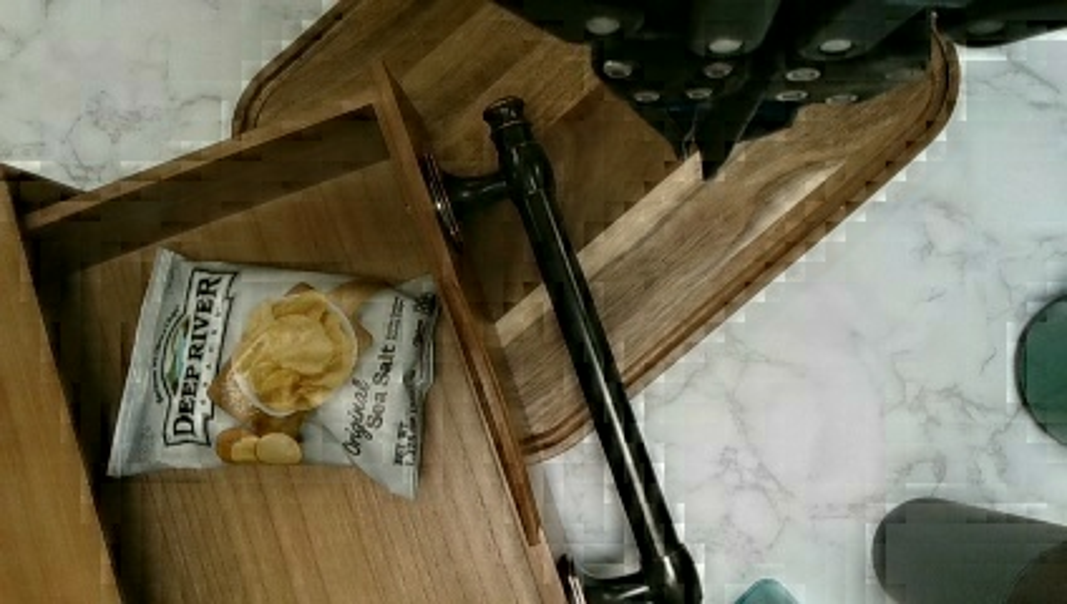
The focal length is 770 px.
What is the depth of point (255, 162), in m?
0.423
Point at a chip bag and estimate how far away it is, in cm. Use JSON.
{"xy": [280, 378], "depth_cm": 42.4}
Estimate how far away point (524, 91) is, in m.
0.486
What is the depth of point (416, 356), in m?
0.428
